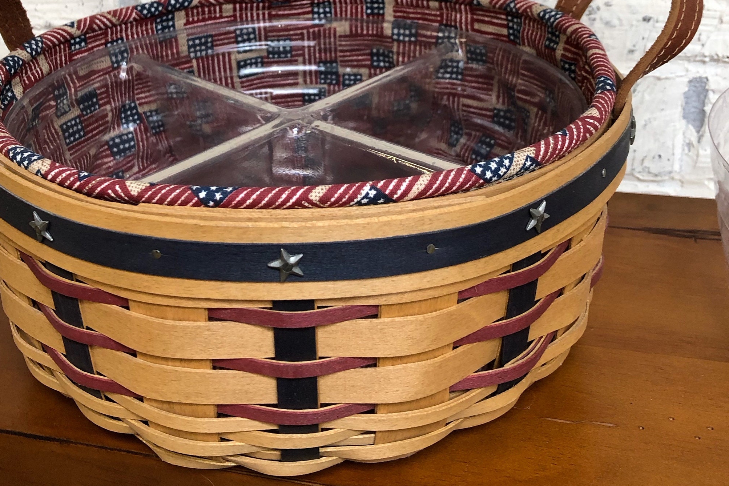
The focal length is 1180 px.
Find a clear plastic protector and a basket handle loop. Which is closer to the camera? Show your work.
Clear plastic protector: pixel (294, 105), depth: about 59.1 cm
Basket handle loop: pixel (678, 10), depth: about 45.5 cm
Depths: 45.5 < 59.1
Closer: basket handle loop
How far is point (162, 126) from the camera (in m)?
0.56
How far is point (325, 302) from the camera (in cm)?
39.5
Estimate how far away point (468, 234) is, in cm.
39.3
